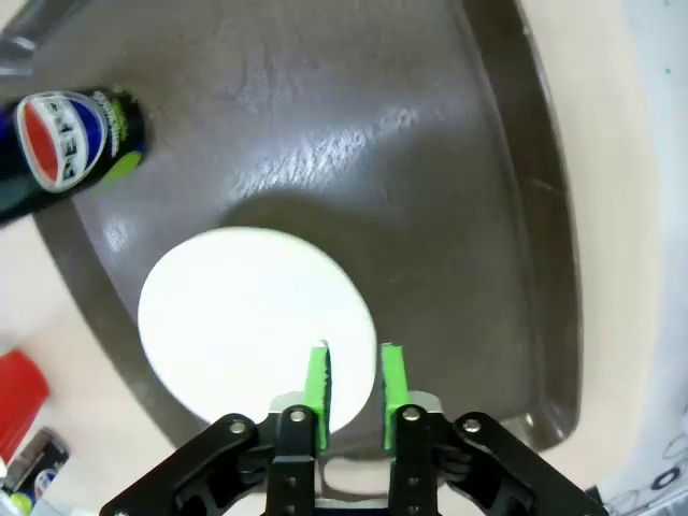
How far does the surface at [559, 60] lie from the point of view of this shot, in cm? That's 15.2 cm.
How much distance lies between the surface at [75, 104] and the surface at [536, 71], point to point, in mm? Close to 200 mm.
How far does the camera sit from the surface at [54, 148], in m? Depth: 0.120 m.
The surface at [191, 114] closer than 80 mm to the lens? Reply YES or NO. NO
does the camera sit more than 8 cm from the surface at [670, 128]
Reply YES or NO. YES
